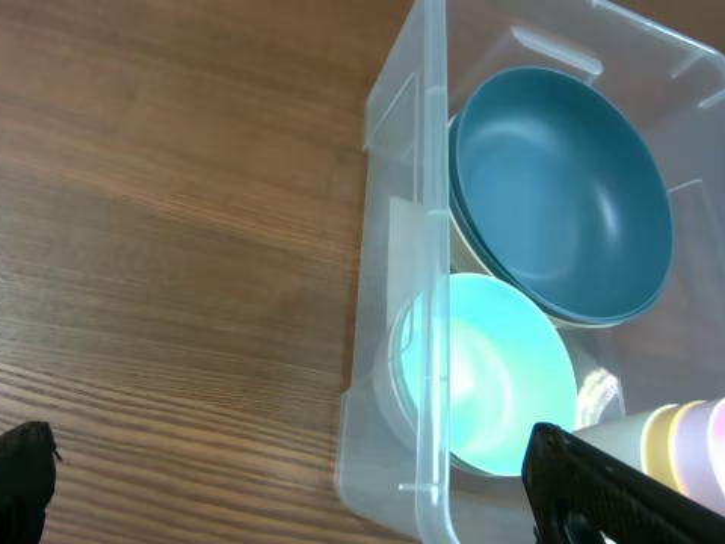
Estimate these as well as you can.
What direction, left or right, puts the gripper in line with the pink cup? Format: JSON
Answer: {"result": "right"}
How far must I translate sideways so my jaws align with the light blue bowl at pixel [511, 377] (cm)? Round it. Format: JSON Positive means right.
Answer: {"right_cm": 15}
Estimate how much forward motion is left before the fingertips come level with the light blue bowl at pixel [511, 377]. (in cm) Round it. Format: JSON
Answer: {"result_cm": 20}
